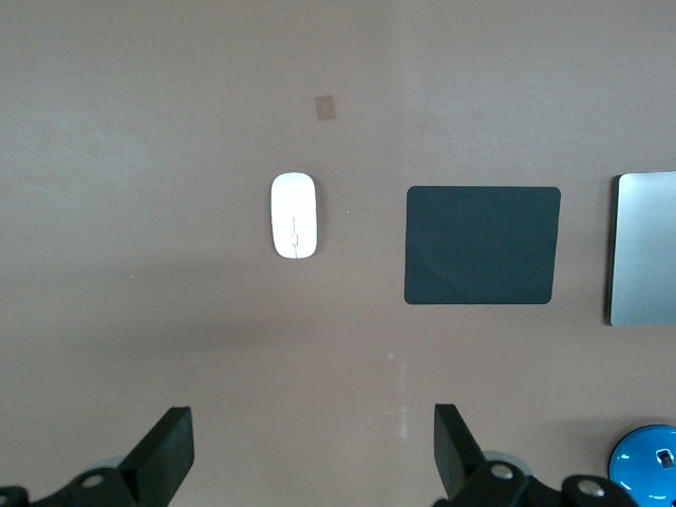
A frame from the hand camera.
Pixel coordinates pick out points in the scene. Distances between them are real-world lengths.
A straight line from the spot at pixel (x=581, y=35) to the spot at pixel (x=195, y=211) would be 0.55 metres long.
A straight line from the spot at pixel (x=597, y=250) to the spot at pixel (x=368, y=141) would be 0.35 metres long.
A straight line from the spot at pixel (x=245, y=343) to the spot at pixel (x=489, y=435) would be 0.39 metres long.
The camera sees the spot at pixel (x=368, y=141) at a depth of 0.53 metres.
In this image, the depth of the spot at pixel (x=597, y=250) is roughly 0.56 metres.
